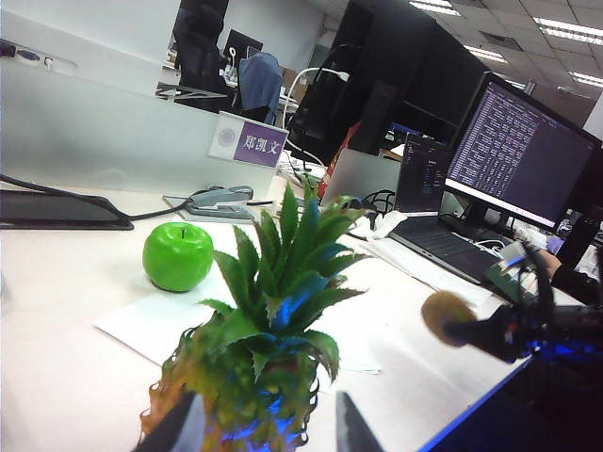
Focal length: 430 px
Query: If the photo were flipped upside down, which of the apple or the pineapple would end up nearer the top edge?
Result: the pineapple
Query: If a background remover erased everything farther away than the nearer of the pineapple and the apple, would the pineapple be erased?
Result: no
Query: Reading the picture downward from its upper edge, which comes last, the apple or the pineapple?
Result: the pineapple
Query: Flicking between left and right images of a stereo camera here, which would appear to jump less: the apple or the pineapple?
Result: the apple
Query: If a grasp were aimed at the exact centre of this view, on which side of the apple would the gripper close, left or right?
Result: right
